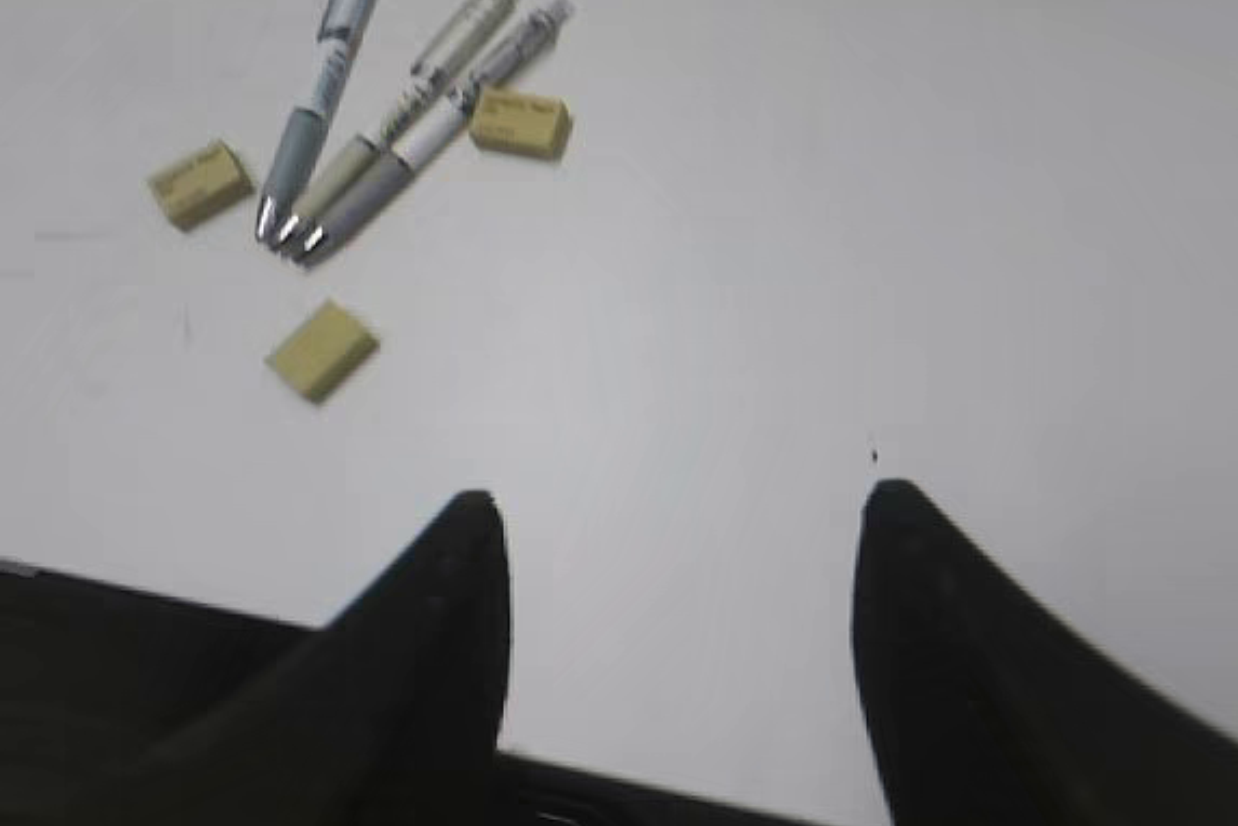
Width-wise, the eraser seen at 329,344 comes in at 1.2 inches.
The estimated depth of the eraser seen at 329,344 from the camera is 14.2 inches.
